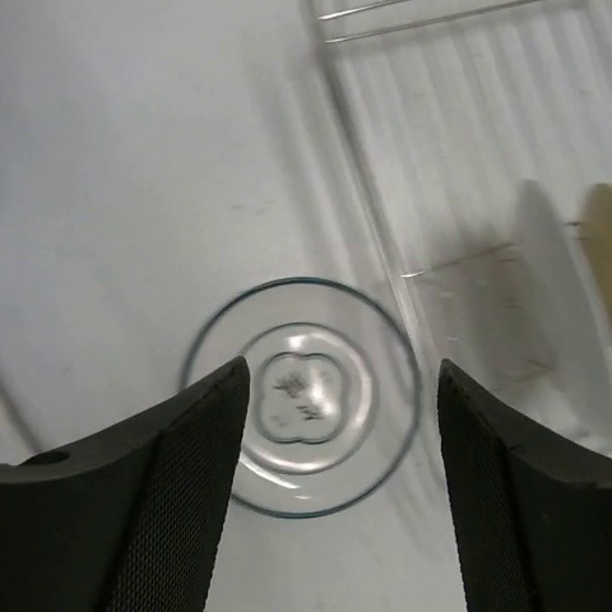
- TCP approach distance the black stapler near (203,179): Not found.
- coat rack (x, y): Not in view.
- lateral correction for the flat plate near (297,383): 5 cm to the left.
